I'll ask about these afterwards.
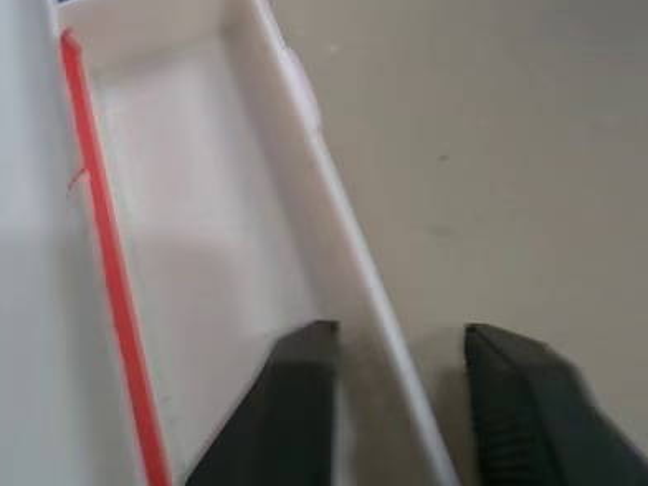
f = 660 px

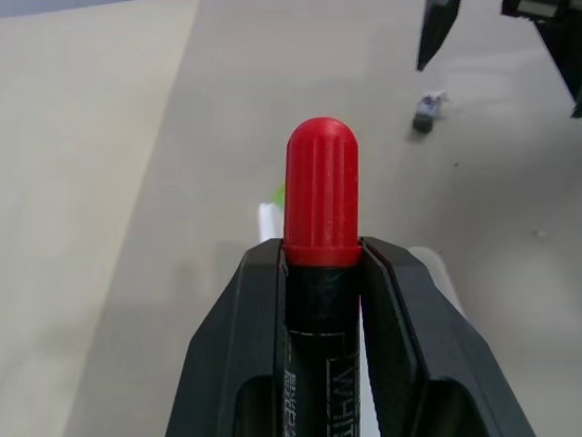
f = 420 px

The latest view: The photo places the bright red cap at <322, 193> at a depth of 0.092 m.
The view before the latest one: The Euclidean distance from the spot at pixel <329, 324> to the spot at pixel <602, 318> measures 0.046 m.
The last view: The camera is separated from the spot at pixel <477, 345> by 0.063 m.
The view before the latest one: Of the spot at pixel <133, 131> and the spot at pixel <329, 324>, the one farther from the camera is the spot at pixel <133, 131>.
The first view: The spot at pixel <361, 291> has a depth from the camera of 0.111 m.
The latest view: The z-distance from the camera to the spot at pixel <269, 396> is 0.061 m.
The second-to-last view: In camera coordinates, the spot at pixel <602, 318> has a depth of 0.106 m.
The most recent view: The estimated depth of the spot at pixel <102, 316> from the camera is 0.345 m.
